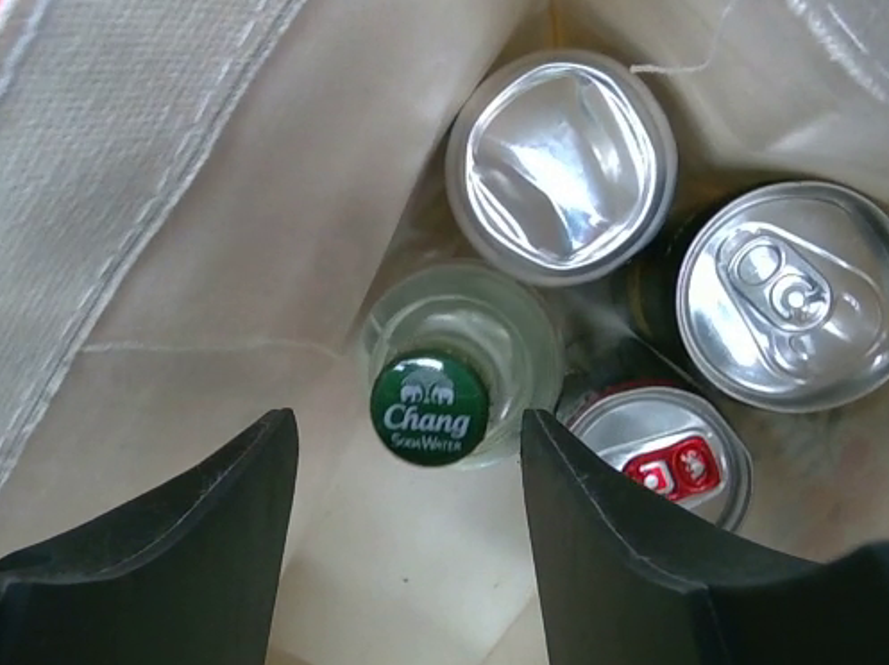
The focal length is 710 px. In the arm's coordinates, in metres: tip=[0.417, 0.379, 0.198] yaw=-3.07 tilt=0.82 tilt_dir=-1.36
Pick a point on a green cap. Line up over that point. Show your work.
Green cap: pixel (426, 399)
Going straight down, the gripper lands at: (410, 420)
Gap right in the picture ~ 0.003 m
Gap up in the picture ~ 0.005 m
Picture right, in the arm's axes = (cos(yaw), sin(yaw)) = (cos(-3.07), sin(-3.07)) = (-0.997, -0.072)
Picture up, in the arm's axes = (-sin(yaw), cos(yaw)) = (0.072, -0.997)
Move = gap right * picture right + gap up * picture up = 0.003 * (-0.997, -0.072) + 0.005 * (0.072, -0.997) = (-0.003, -0.005) m
Goal = tip + move = (0.417, 0.379) + (-0.003, -0.005) = (0.414, 0.374) m
Distance to move = sqrt((-0.003)**2 + (-0.005)**2) = 0.006 m
Lined up before moving (within 0.02 m)? 0.006 < 0.02, so yes
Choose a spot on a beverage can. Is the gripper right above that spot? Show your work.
Beverage can: pixel (562, 145)
Going straight down, the gripper lands at: (410, 420)
Gap right in the picture ~ 0.034 m
Gap up in the picture ~ 0.062 m
Picture right, in the arm's axes = (cos(yaw), sin(yaw)) = (cos(-3.07), sin(-3.07)) = (-0.997, -0.072)
Picture up, in the arm's axes = (-sin(yaw), cos(yaw)) = (0.072, -0.997)
Move = gap right * picture right + gap up * picture up = 0.034 * (-0.997, -0.072) + 0.062 * (0.072, -0.997) = (-0.029, -0.064) m
Goal = tip + move = (0.417, 0.379) + (-0.029, -0.064) = (0.388, 0.315) m
Distance to move = sqrt((-0.029)**2 + (-0.064)**2) = 0.070 m
Lined up (within 0.02 m)? 0.070 >= 0.02, so no
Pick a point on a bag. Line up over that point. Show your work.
Bag: pixel (204, 101)
Going straight down, the gripper lands at: (410, 420)
Gap right in the picture ~ -0.014 m
Gap up in the picture ~ 0.053 m
Picture right, in the arm's axes = (cos(yaw), sin(yaw)) = (cos(-3.07), sin(-3.07)) = (-0.997, -0.072)
Picture up, in the arm's axes = (-sin(yaw), cos(yaw)) = (0.072, -0.997)
Move = gap right * picture right + gap up * picture up = -0.014 * (-0.997, -0.072) + 0.053 * (0.072, -0.997) = (0.018, -0.052) m
Goal = tip + move = (0.417, 0.379) + (0.018, -0.052) = (0.435, 0.327) m
Distance to move = sqrt(0.018**2 + (-0.052)**2) = 0.055 m
Lined up before moving (within 0.02 m)? 0.055 >= 0.02, so no
